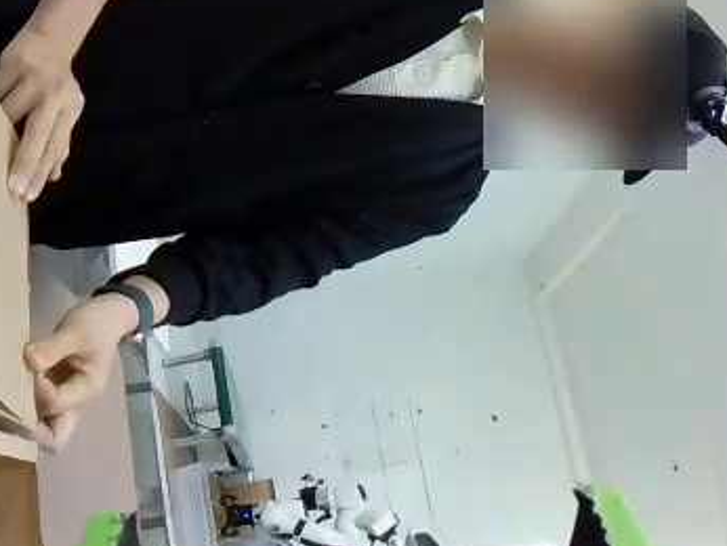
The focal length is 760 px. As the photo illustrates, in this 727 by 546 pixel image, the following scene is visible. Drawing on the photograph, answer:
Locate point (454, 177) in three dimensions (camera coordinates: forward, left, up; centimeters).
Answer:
(80.4, -9.8, 10.2)

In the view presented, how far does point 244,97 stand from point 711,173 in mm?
2584

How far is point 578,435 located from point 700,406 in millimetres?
1108

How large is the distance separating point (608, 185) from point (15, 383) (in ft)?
11.425

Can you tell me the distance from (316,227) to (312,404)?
125.08 inches

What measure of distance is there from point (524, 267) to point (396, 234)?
361.0 cm

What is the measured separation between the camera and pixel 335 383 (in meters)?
3.934

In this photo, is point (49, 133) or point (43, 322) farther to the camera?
point (43, 322)

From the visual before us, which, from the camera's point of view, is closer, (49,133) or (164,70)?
(49,133)

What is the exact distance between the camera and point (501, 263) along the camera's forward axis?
4.317 metres

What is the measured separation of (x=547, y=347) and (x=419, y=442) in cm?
91.8

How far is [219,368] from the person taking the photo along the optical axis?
2238 mm

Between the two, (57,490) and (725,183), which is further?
(725,183)

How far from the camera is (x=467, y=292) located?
4.221 m

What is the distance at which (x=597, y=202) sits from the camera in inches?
146.17

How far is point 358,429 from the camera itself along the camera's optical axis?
151.83 inches

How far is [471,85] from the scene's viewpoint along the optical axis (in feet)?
2.469

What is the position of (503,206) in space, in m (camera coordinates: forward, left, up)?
(3.986, -0.740, 0.353)

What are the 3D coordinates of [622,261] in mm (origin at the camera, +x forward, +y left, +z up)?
(3484, -1232, 65)

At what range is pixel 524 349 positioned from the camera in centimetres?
413.4

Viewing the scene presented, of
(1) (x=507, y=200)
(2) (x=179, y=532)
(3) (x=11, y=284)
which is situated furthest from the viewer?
(1) (x=507, y=200)

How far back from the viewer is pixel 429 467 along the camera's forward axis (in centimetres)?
381.5

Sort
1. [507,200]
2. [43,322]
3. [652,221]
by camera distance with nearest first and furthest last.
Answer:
[43,322]
[652,221]
[507,200]
